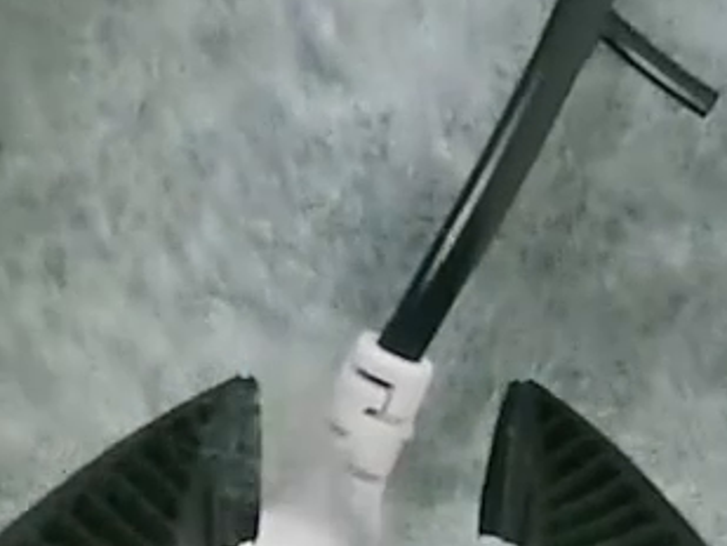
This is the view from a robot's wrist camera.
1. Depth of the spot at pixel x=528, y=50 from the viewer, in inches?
5.6
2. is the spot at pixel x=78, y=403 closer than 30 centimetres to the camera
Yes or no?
Yes
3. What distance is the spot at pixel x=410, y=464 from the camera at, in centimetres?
15.8
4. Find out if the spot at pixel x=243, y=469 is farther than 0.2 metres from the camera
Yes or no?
No
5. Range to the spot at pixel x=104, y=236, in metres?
0.151
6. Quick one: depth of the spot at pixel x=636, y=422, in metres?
0.156
